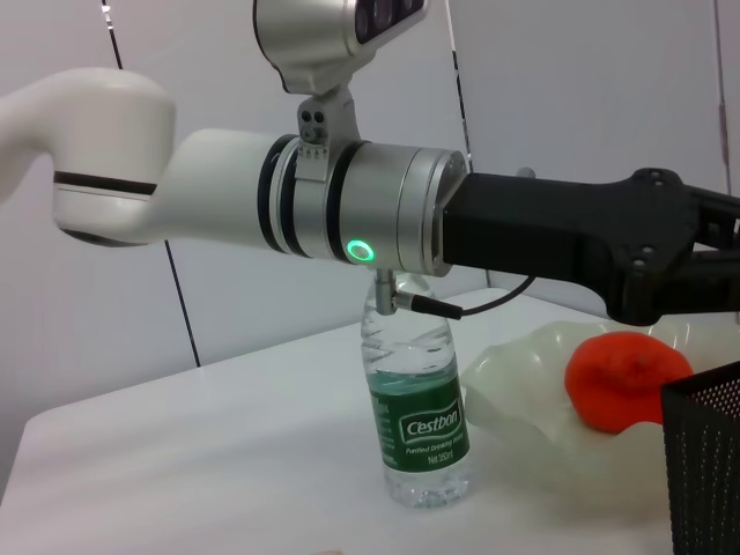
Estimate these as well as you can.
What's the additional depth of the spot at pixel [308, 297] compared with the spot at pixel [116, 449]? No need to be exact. The gap is 25 cm.
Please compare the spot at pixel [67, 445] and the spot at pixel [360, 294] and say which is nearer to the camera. Pretty sure it's the spot at pixel [67, 445].
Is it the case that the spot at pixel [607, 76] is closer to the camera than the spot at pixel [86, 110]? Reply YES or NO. NO
